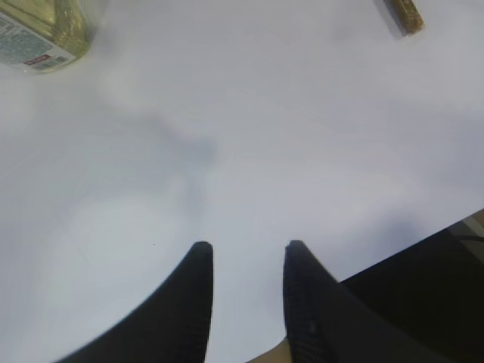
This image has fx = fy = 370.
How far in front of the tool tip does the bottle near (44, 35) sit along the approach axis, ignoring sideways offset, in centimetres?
It's 16.3 centimetres.

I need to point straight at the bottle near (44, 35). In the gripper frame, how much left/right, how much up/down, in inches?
Move 5.3 inches to the left and 2.6 inches up.

